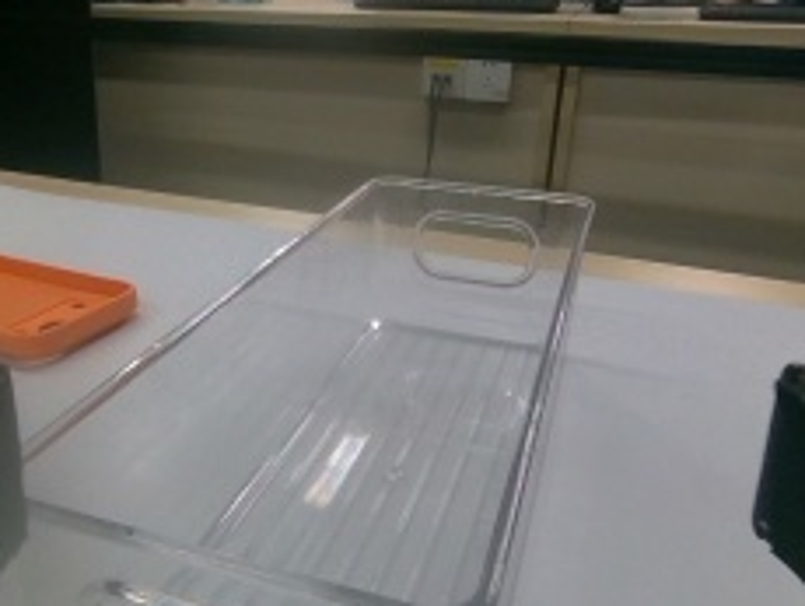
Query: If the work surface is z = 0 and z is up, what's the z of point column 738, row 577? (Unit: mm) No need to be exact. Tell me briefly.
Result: Relative to the work surface, the height of point column 738, row 577 is 0 mm.
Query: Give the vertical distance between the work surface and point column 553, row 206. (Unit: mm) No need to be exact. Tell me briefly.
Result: Measured up from the work surface, point column 553, row 206 is at 67 mm.
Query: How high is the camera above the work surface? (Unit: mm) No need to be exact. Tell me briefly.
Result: The lens's height over the work surface is 170 mm.
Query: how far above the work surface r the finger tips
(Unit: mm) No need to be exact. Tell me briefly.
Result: To bring its tips level with the work surface, the hand must descend 112 mm.
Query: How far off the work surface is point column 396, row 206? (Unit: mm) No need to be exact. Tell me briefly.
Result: Relative to the work surface, the height of point column 396, row 206 is 59 mm.
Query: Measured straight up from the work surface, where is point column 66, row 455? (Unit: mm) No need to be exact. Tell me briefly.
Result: Relative to the work surface, the height of point column 66, row 455 is 69 mm.
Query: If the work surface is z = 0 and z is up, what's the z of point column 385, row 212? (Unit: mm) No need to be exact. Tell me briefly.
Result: Measured up from the work surface, point column 385, row 212 is at 57 mm.
